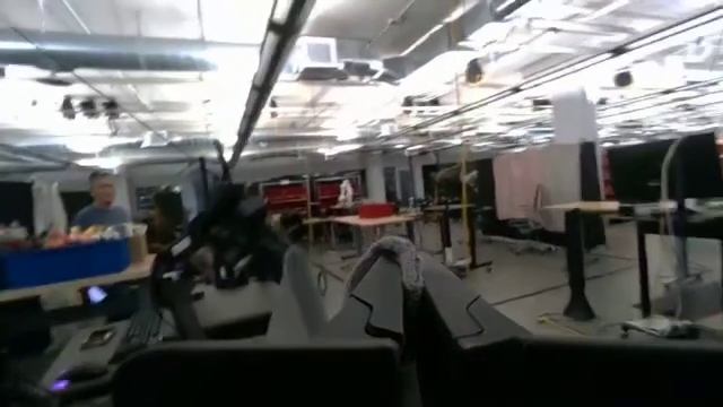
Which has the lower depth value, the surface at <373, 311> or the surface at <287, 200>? surface at <373, 311>
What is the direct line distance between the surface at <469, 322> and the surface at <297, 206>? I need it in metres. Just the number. 5.27
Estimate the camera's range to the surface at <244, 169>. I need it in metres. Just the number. 5.16
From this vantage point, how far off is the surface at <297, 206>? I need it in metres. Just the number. 5.25
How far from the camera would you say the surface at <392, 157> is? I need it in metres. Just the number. 5.47
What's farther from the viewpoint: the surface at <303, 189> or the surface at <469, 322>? surface at <303, 189>
